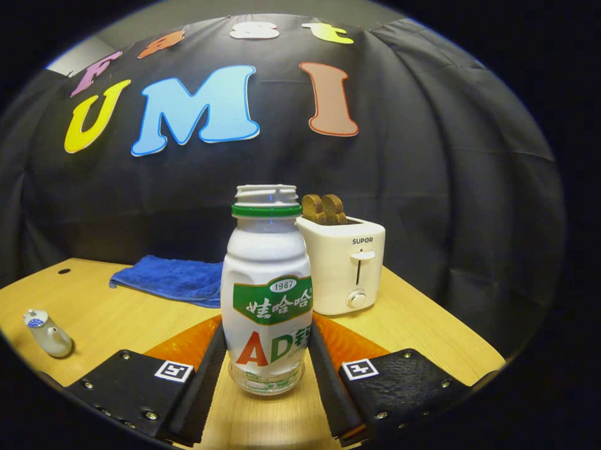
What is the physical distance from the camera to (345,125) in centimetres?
45.1

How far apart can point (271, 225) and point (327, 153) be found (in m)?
0.420

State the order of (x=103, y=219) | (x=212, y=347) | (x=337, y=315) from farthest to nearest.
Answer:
(x=103, y=219), (x=337, y=315), (x=212, y=347)

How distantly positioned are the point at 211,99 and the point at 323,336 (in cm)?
51.5

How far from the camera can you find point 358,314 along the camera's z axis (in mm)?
272

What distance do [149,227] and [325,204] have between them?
403 millimetres

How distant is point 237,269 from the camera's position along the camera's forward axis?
80 mm

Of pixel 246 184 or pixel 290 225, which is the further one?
pixel 246 184

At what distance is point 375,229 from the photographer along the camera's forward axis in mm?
255

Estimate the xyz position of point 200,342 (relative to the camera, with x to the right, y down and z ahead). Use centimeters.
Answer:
(-5.1, 7.4, 8.1)

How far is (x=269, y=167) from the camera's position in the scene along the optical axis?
411 mm

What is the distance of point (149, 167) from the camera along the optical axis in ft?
1.109

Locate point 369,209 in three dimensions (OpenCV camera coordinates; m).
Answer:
(0.182, -0.047, 0.500)

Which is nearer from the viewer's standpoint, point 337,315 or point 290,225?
point 290,225

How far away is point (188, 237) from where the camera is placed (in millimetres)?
405

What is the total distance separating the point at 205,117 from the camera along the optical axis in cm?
34.4

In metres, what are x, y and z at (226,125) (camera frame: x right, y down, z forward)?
(-0.150, -0.247, 0.361)

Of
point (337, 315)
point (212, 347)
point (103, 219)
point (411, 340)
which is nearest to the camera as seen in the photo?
point (212, 347)

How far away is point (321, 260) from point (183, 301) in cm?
24.2

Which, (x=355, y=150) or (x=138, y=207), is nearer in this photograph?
(x=138, y=207)

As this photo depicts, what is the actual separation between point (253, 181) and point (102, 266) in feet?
1.694

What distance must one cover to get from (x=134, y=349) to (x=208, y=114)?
50.7 cm

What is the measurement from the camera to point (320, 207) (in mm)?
316
